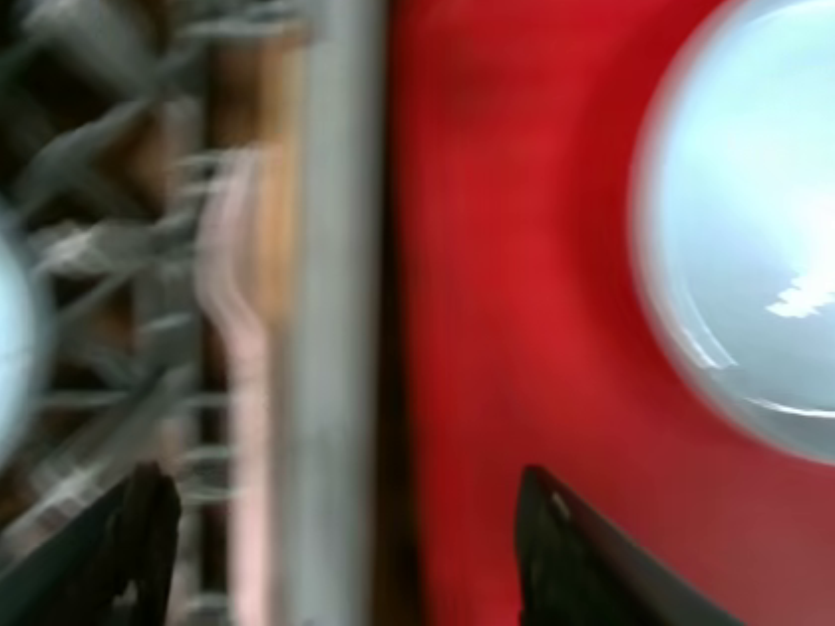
> With respect to the gripper, is the red tray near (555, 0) located on the left or on the right?
right
> After going 10 cm forward, am I still short of the red tray?
yes
> Teleop check: in the wrist view, should I jog up or down to line up with the red tray, and how far?
5.8 cm up
